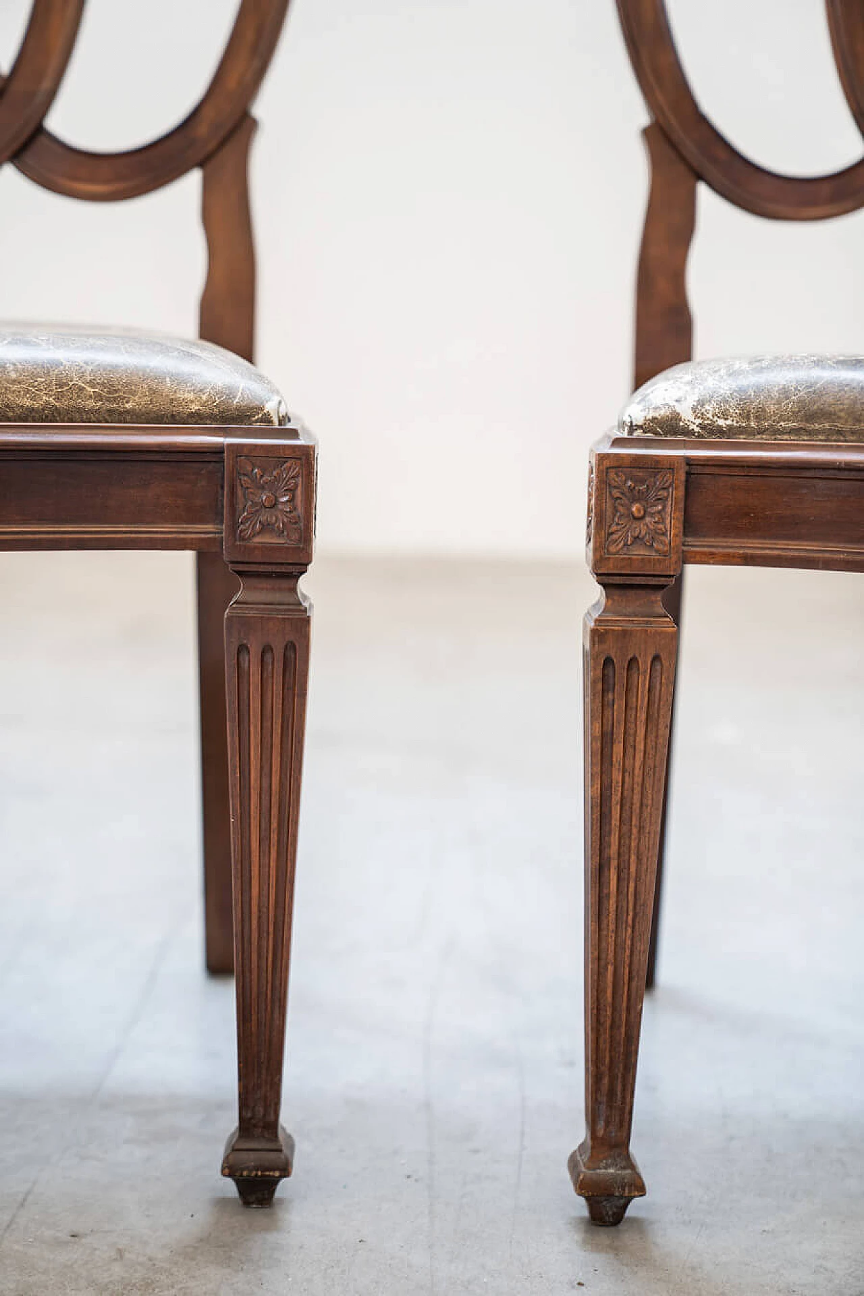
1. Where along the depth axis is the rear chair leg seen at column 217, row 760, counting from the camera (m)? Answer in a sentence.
Looking through the camera, the rear chair leg seen at column 217, row 760 is about 1.55 meters away.
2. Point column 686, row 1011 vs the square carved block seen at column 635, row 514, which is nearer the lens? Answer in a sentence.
Of point column 686, row 1011 and the square carved block seen at column 635, row 514, the camera is closer to the square carved block seen at column 635, row 514.
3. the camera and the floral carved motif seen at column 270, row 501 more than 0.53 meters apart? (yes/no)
yes
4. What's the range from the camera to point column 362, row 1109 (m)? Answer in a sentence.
Seen from the camera, point column 362, row 1109 lies at a depth of 1.37 meters.
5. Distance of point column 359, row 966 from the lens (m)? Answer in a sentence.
The camera is separated from point column 359, row 966 by 1.61 meters.
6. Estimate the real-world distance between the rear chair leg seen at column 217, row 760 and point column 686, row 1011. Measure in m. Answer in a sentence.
The estimated distance from point column 686, row 1011 to the rear chair leg seen at column 217, row 760 is 0.39 meters.
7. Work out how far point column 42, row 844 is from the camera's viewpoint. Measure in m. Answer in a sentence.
Measured from the camera, point column 42, row 844 is 1.86 meters away.
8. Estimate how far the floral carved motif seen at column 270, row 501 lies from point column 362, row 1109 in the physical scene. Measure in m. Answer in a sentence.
distance from point column 362, row 1109 to the floral carved motif seen at column 270, row 501 is roughly 0.44 meters
